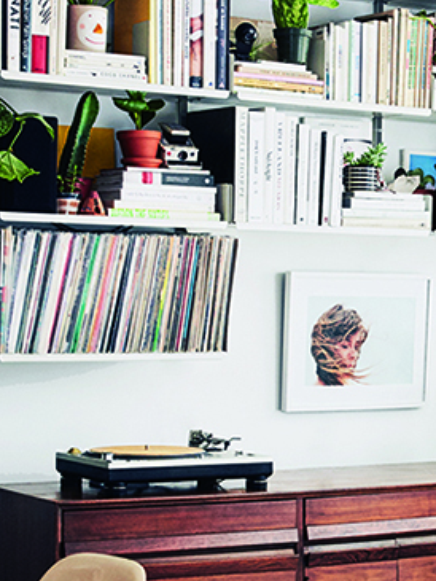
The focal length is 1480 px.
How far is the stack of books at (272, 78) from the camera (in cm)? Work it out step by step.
Edges: (232, 74), (323, 81)
Actual span ≈ 27.5 cm
Apparent span = √((323 - 232)² + (81 - 74)²) = 91 px
Distance from the camera = focal length × actual span / apparent span = 1480 × 27.5 / 91 = 447.3 cm
